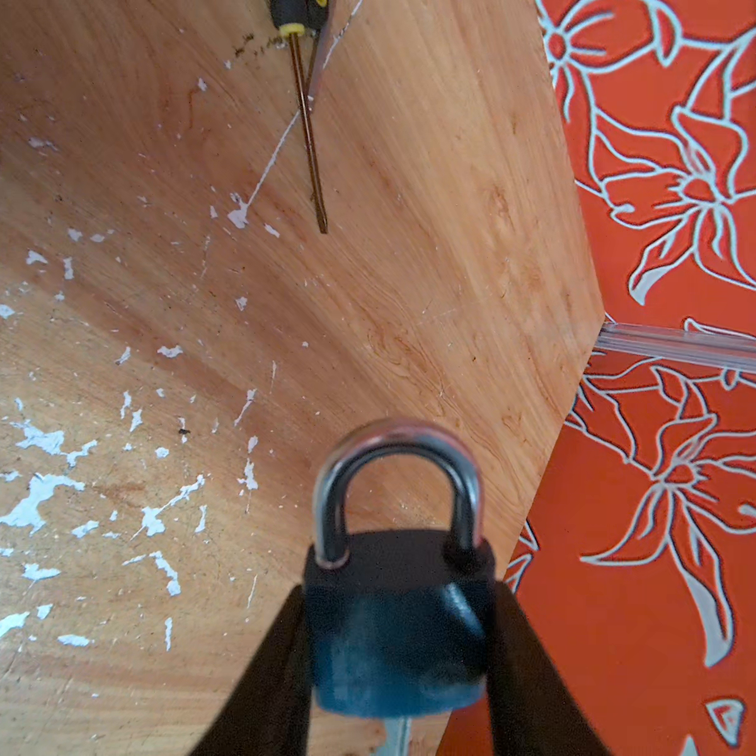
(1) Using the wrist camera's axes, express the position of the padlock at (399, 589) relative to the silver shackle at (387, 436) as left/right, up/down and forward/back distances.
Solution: right 0.2 centimeters, down 2.7 centimeters and forward 0.5 centimeters
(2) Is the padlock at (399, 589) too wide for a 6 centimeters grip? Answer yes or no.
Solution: no
